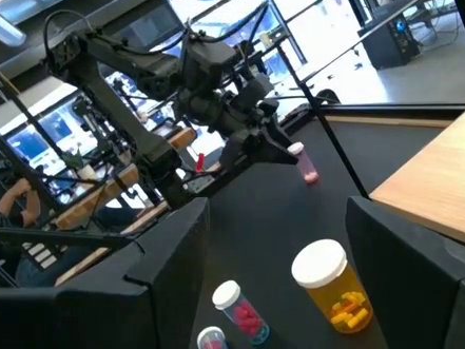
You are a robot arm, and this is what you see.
Q1. Someone says the white cap near [320, 264] is nearer to the camera than the pink bottle near [295, 149]. Are they right?
A1. yes

Q2. Is less or more of the white cap near [320, 264] found on the photo's right half than on its left half?
A2. more

Q3. Switching sharp focus from the pink bottle near [295, 149] to the white cap near [320, 264], should the focus distance move farther or nearer?
A3. nearer

